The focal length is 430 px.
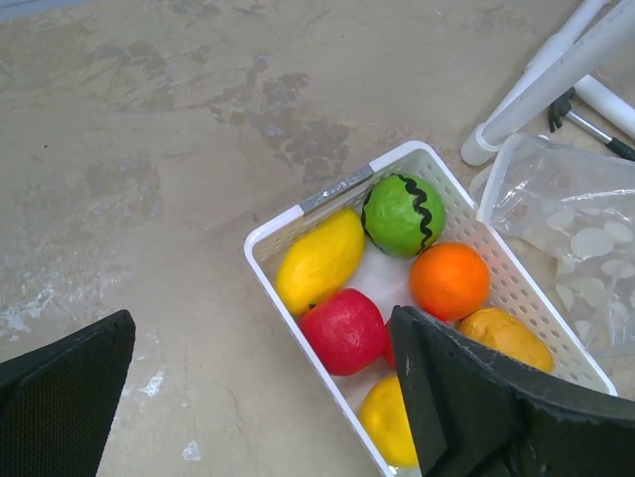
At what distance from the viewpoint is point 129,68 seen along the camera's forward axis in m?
0.483

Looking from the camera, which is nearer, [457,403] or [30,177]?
[457,403]

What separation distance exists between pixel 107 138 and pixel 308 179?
225mm

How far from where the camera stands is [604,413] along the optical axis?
0.207ft

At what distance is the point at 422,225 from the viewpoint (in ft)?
1.308

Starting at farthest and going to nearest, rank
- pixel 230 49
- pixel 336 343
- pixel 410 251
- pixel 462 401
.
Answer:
pixel 230 49 > pixel 410 251 > pixel 336 343 > pixel 462 401

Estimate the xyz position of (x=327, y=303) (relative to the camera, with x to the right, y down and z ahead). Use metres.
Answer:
(0.008, 0.057, 0.373)

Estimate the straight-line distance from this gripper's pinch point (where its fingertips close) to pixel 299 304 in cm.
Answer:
24.4

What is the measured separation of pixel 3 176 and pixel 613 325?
0.618 meters

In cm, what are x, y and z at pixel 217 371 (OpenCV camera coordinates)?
(-9.7, 12.8, 40.4)

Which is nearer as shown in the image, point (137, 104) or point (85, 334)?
point (85, 334)

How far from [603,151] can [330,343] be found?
1.491 feet

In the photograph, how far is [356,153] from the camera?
19.75 inches

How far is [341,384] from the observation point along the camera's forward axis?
1.368ft

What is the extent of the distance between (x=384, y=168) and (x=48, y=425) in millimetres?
366

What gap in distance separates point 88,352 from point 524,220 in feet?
1.321

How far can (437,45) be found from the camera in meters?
0.572

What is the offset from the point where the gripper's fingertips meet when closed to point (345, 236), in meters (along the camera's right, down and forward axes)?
(0.043, -0.028, 0.263)

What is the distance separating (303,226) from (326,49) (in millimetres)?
264

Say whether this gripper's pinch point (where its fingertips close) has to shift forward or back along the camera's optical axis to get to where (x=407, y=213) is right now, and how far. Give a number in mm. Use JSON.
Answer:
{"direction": "forward", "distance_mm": 250}

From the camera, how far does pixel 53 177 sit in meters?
0.429

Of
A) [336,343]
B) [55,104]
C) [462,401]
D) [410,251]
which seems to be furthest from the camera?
[55,104]

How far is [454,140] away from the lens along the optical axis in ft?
1.743

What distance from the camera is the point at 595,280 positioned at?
42.7 centimetres

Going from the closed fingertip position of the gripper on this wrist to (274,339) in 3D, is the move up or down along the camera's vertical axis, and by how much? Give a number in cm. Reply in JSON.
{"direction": "down", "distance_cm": 7.5}

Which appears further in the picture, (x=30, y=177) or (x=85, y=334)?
(x=30, y=177)

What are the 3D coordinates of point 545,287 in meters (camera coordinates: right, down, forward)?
(0.257, 0.056, 0.495)
